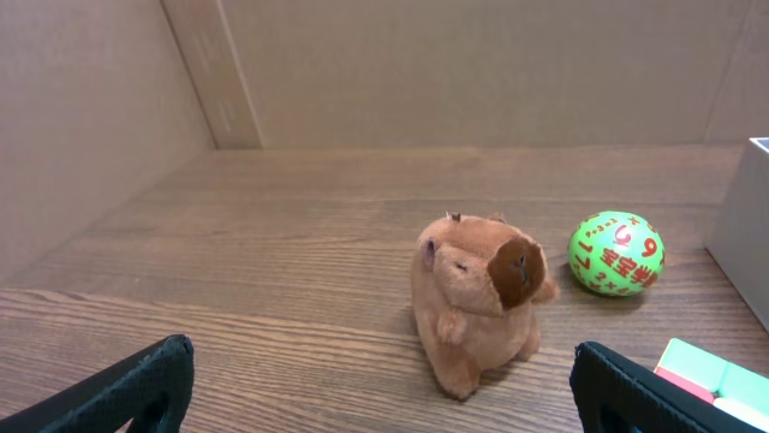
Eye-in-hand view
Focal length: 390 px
Question: Give the lateral move that would center the gripper on the brown plush animal. Report lengths in centimeters.
Answer: right 5.3 cm

Question: How much approach distance remains between the fingertips and the green ball, in centimeters?
Answer: 17.0 cm

Question: You're trying to reach the green ball. Move left or right?
Answer: right

Question: How far is the brown plush animal from me, looking through this camera, in centimeters?
Answer: 21.0 cm

